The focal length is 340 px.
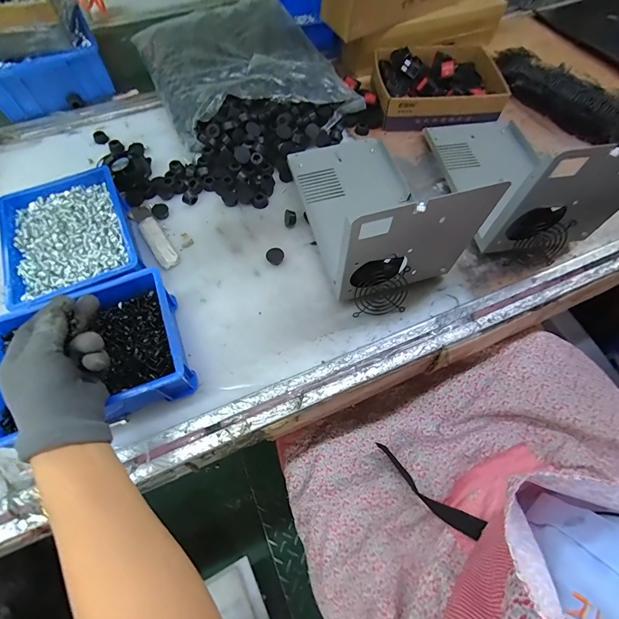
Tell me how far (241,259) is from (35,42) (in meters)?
0.497

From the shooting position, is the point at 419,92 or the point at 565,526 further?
the point at 419,92

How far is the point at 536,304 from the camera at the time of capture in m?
0.448

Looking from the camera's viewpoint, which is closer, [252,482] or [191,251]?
[191,251]

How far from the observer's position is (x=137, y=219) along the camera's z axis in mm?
516

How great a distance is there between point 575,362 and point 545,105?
1.479 ft

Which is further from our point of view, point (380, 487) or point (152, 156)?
point (152, 156)

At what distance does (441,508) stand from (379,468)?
9.8cm

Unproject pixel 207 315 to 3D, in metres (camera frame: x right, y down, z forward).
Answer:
(-0.132, 0.008, 0.442)

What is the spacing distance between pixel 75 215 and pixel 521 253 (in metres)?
0.618

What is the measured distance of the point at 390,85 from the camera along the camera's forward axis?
0.587 meters

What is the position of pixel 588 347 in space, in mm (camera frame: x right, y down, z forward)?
(570, 77, 696)

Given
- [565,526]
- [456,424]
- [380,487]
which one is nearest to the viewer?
[565,526]

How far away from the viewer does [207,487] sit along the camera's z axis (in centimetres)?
100.6

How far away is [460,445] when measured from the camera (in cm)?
44.5

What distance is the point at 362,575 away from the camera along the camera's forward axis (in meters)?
0.385

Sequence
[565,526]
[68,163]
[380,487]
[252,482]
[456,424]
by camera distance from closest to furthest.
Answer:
1. [565,526]
2. [380,487]
3. [456,424]
4. [68,163]
5. [252,482]

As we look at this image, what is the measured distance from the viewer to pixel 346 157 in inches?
21.12

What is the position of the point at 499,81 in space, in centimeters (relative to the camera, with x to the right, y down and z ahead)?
(32.4, -38.8, 57.9)

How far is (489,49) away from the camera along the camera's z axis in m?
0.678

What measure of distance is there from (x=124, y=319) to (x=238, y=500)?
0.804 m

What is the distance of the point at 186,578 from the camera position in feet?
0.864

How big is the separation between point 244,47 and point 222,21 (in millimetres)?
129
